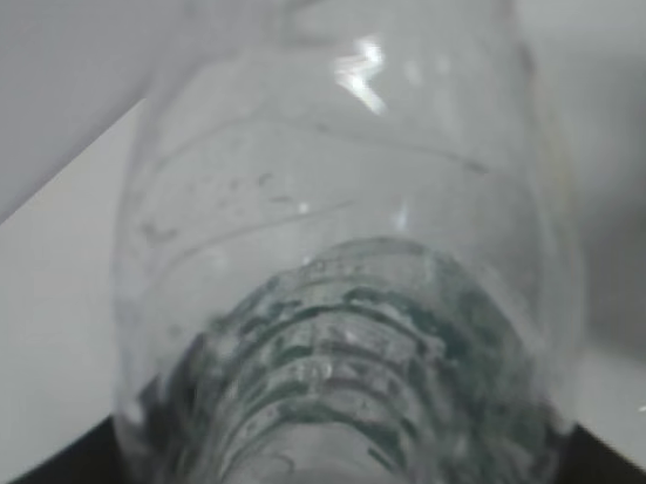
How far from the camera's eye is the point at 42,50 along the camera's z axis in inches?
14.75

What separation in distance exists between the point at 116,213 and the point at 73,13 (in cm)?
13.8

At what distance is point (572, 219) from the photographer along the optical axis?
9.65 inches

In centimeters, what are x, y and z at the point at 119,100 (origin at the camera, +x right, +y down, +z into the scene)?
(-15.0, -10.4, 42.3)

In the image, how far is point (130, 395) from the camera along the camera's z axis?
0.908 ft

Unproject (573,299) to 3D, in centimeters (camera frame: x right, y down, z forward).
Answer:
(9.8, 2.2, 22.5)

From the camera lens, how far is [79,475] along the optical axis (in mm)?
73

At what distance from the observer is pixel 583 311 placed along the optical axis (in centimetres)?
22.3

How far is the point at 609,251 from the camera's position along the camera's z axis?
0.232 metres

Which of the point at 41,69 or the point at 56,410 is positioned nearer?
the point at 56,410

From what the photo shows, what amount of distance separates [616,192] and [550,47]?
0.342 ft

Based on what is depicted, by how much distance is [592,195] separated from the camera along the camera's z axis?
24.8 centimetres

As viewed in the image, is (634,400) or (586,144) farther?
(586,144)

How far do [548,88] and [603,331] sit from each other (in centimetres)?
13.6

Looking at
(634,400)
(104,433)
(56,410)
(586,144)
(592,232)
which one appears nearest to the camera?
(104,433)

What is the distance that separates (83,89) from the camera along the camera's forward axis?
403 mm

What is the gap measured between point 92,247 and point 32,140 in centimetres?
10.2
